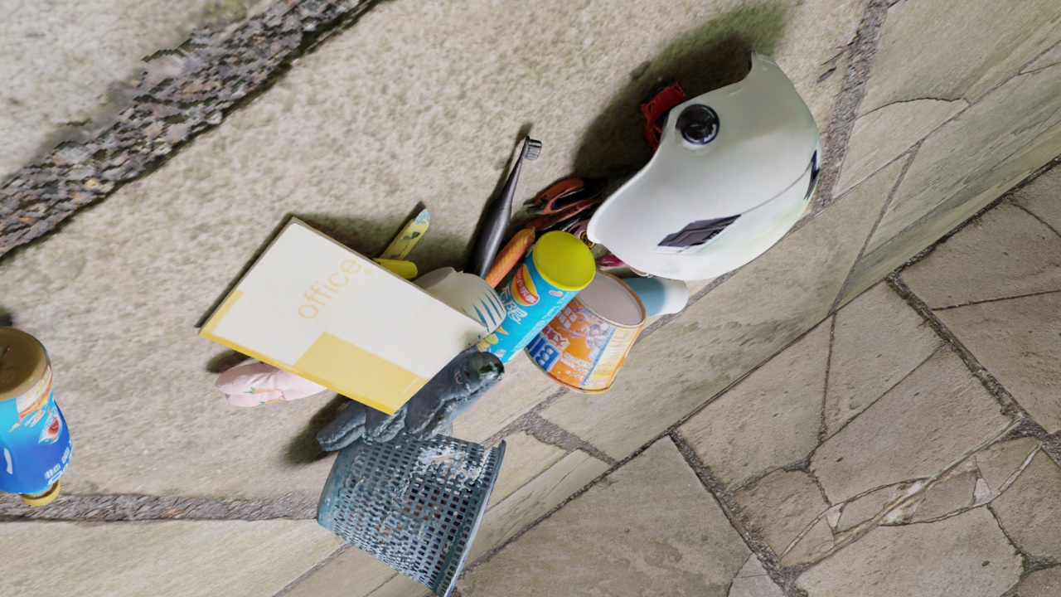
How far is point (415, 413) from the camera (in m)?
0.81
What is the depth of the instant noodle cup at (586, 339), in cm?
101.2
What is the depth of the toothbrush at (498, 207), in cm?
75.5
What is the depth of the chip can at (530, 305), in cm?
88.1
